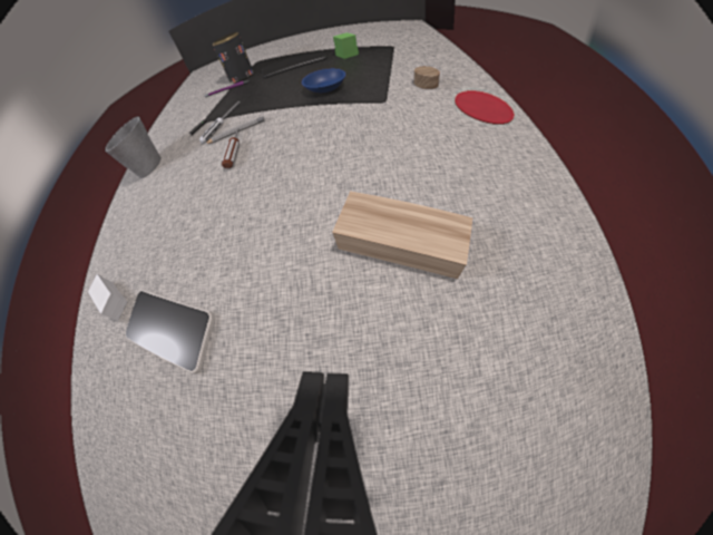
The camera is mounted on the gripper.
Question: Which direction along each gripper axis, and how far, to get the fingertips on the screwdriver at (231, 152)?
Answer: left: 0.175 m, up: 0.134 m and forward: 0.293 m

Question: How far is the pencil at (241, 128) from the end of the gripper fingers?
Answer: 0.439 m

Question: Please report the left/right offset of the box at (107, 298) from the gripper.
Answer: left: 0.316 m

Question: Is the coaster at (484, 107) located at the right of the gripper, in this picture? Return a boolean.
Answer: true

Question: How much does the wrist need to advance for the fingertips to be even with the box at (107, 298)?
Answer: 0.141 m

